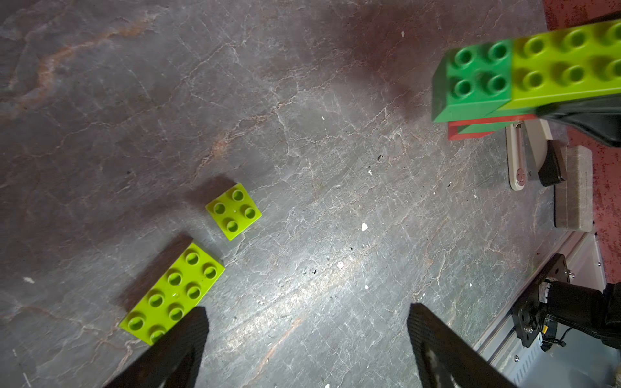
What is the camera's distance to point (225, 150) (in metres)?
0.189

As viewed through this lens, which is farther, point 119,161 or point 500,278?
point 500,278

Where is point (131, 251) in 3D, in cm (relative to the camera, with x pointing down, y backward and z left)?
(4.1, -16.0, 13.0)

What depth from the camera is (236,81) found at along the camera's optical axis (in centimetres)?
19.5

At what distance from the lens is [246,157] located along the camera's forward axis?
0.645 feet

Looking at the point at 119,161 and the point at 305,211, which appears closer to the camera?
the point at 119,161

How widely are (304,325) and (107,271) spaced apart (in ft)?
0.545

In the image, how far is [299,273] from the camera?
213 mm

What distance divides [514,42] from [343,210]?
17.0 cm

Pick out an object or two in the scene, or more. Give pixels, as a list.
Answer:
- grey block (571, 188)

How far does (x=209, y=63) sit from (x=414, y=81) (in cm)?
25.3

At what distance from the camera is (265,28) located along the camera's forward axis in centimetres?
20.9

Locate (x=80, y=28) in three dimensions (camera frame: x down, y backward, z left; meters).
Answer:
(-0.107, -0.152, 0.160)

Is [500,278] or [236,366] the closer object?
[236,366]

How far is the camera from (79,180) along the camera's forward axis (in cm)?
14.9

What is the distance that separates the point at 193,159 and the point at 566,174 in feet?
1.720

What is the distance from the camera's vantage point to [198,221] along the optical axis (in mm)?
179

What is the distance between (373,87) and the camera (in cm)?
26.2
